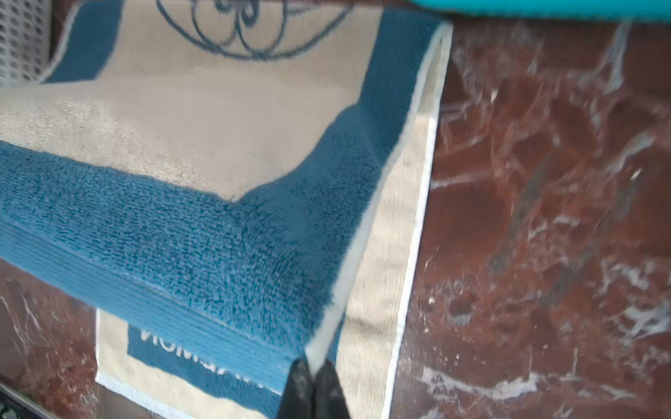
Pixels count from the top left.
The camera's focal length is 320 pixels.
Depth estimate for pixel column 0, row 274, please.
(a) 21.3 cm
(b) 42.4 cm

b

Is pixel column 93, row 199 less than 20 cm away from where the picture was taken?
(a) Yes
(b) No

a

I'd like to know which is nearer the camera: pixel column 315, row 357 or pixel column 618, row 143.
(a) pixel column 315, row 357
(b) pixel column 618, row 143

a

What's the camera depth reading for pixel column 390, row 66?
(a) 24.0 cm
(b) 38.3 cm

a

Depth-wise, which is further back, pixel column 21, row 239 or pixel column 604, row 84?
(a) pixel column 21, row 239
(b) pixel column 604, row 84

b

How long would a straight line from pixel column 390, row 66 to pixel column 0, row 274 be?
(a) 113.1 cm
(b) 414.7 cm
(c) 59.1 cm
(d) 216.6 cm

c

